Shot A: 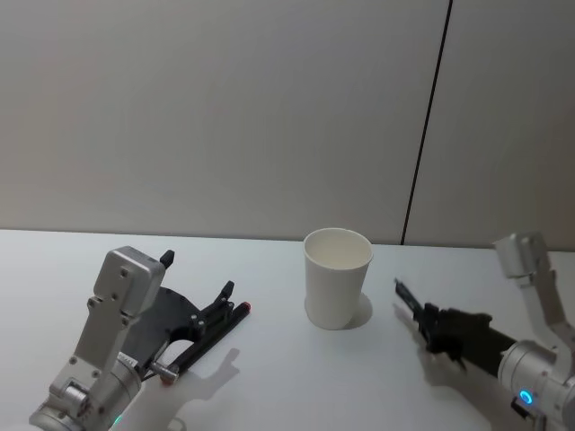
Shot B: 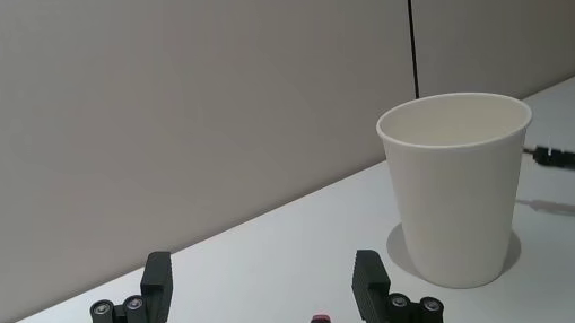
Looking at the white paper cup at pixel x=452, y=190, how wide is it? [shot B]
0.076 m
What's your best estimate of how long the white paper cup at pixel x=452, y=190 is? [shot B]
0.131 m
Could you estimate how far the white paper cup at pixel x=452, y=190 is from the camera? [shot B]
0.260 m
